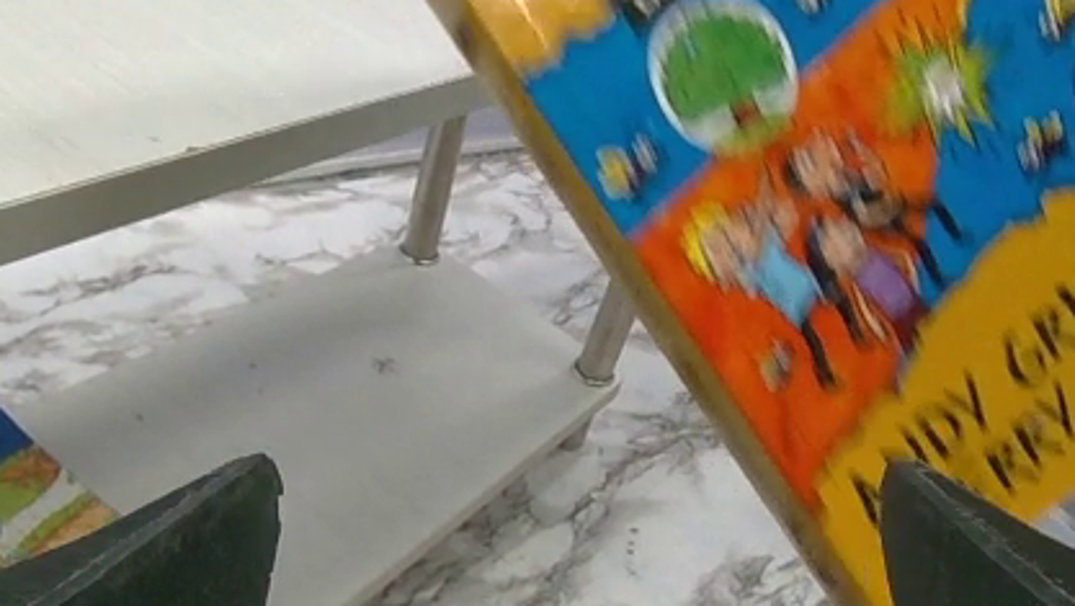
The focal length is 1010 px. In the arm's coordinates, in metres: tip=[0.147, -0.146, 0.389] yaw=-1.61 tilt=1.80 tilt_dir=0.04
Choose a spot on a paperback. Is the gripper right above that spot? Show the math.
Paperback: pixel (836, 14)
Spot straight below the gripper: below the image
Error right in the image ≈ 0.033 m
Error up in the image ≈ 0.085 m
Image right, in the arm's axes = (cos(yaw), sin(yaw)) = (cos(-1.61), sin(-1.61)) = (-0.039, -0.999)
Image up, in the arm's axes = (-sin(yaw), cos(yaw)) = (0.999, -0.039)
Move = error right × image right + error up × image up = 0.033 × (-0.039, -0.999) + 0.085 × (0.999, -0.039) = (0.084, -0.036) m
Target = tip + move = (0.147, -0.146) + (0.084, -0.036) = (0.231, -0.182) m
Distance to move = √(0.084² + (-0.036)²) = 0.091 m
Lined up (within 0.02 m)? 0.091 ≥ 0.02, so no
